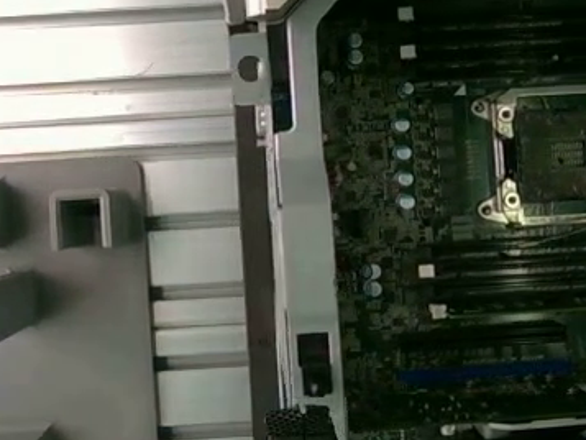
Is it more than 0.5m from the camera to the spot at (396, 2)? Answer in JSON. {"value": false}
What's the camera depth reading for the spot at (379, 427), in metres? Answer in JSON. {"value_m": 0.296}
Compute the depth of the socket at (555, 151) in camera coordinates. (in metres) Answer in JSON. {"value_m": 0.358}
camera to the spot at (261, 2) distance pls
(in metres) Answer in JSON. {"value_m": 0.207}
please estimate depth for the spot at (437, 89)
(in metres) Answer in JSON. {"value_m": 0.354}
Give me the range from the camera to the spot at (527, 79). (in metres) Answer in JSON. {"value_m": 0.356}
